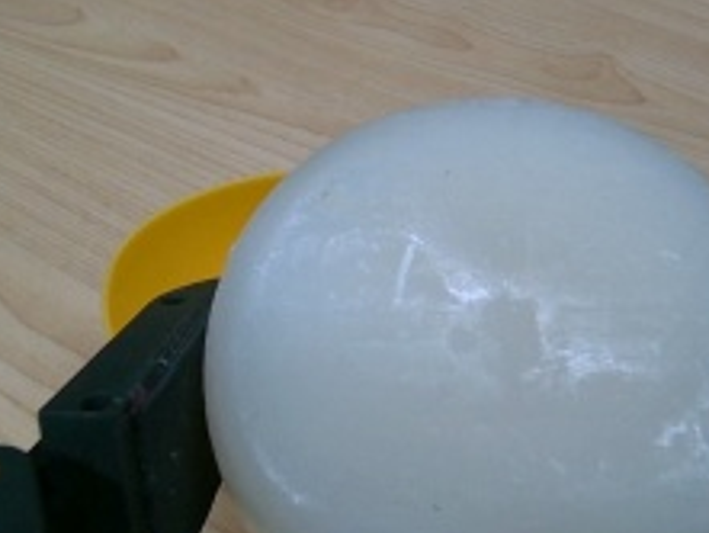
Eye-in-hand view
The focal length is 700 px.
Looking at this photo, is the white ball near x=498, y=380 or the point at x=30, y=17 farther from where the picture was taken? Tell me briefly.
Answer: That would be the point at x=30, y=17.
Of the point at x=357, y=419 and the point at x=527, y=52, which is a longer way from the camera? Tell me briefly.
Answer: The point at x=527, y=52 is more distant.
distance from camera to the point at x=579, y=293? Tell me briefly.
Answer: I'd say 6.6 cm.
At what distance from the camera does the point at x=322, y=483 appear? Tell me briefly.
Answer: Close to 6.5 cm.
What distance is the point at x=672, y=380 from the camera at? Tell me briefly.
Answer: 6.3 cm or so.
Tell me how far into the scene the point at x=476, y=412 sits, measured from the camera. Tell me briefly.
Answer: I'd estimate 6.3 cm.
